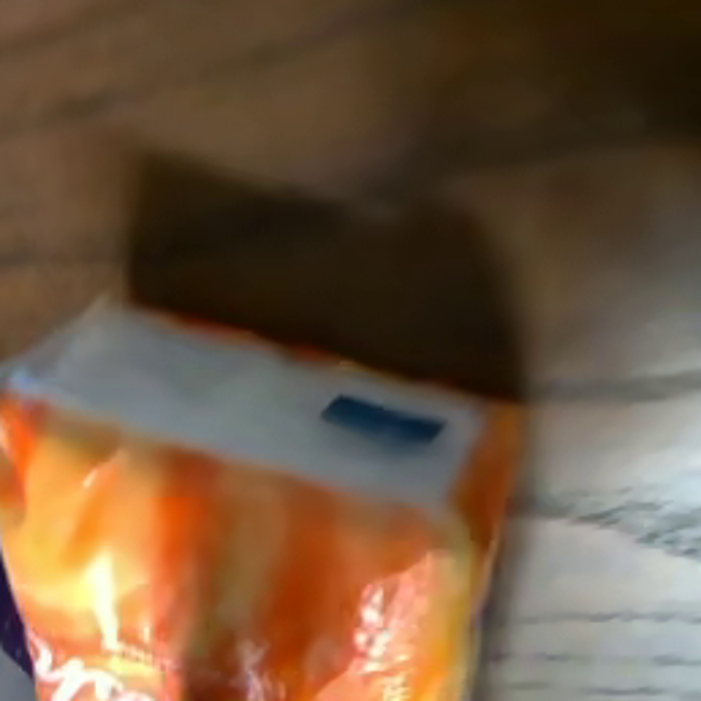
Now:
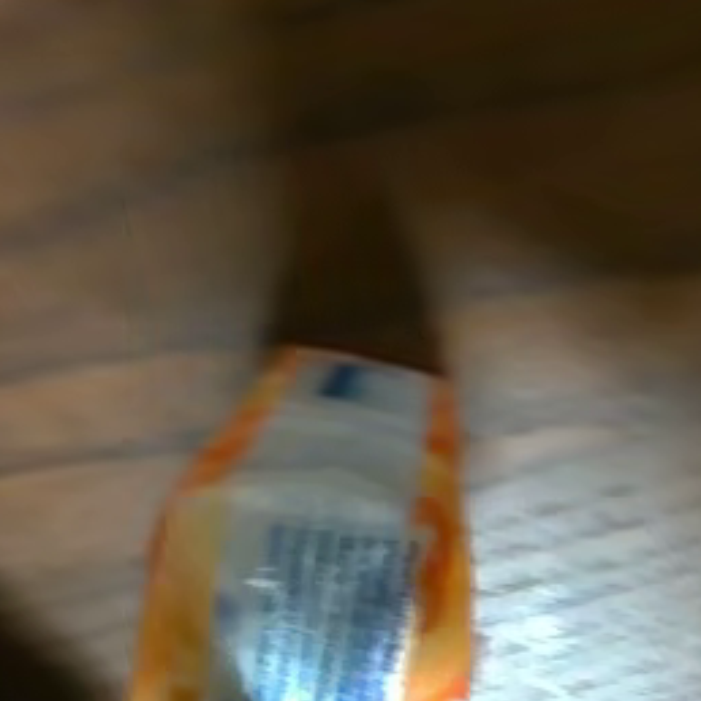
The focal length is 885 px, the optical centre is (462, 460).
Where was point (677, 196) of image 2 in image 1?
out of view
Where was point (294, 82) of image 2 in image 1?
[553, 56]
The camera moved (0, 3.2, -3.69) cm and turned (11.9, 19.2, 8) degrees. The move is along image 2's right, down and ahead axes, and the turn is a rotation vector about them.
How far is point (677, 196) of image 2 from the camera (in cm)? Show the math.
In image 1: out of view, so can't triangulate
Estimated depth ~ 11.9 cm
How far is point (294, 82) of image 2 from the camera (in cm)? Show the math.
In image 1: (553, 56)
Lens distortion: small
With the camera's turn undone = (553, 56) rotated by (-11.9, -19.2, -8) degrees = (213, 266)
Disparity in y = 266 - 82 = 184 px
Pixels from centre = 266 - 460 = -194 px
Depth = (focal length * move down - pixels from centre * move ahead) / disparity = (885 * 3.2 - (-194) * (-3.69)) / 184 = (2832 - 715.86) / 184 = 2116.14 / 184 = 11.5 cm
